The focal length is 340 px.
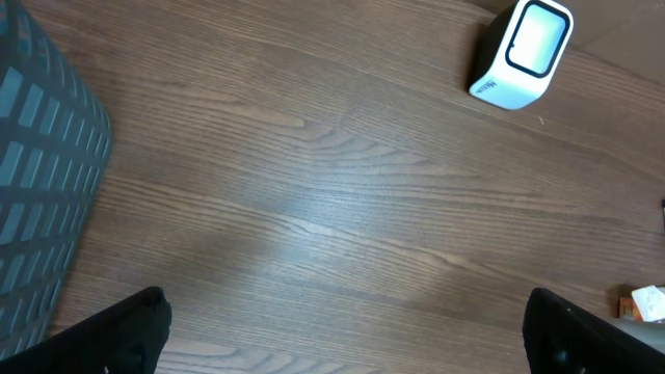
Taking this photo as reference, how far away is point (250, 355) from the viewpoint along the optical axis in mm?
391

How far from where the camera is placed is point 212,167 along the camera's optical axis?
0.397m

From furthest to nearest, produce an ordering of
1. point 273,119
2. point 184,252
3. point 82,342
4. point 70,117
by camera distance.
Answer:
point 273,119, point 184,252, point 70,117, point 82,342

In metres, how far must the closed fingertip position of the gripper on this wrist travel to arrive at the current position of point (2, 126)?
0.203

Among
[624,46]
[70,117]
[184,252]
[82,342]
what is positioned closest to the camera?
[82,342]

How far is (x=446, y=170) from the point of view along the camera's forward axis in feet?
1.550

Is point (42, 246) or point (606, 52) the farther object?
point (606, 52)

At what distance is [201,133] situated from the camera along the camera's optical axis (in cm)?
39.7

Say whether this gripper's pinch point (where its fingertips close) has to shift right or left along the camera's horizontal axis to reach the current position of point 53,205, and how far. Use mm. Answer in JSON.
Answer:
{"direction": "left", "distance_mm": 215}

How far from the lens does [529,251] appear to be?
1.625 ft

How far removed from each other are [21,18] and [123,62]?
207 mm

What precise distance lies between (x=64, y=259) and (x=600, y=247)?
2.324 ft

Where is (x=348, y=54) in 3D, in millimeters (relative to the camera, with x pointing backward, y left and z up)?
(-451, -19, 179)

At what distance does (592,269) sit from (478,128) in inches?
11.43

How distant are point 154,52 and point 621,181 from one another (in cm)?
71.8

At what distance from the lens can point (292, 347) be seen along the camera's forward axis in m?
0.403

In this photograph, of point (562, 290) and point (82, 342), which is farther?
point (562, 290)

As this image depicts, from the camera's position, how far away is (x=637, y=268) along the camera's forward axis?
0.543 metres

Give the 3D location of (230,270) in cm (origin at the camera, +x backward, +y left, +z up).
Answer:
(-39.3, 12.2, -9.6)

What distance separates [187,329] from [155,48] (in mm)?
327

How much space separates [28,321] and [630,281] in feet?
2.540

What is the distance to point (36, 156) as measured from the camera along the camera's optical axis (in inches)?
8.49

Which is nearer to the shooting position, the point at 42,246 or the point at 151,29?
the point at 42,246

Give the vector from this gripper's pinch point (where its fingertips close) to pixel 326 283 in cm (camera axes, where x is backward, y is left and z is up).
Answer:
(-32.4, 0.9, -8.4)

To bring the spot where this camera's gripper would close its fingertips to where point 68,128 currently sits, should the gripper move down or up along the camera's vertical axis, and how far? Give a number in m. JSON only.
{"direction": "up", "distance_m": 0.078}

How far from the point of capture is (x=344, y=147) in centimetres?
43.9

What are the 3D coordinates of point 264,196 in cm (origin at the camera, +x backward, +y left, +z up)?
(-40.9, 8.5, -1.0)
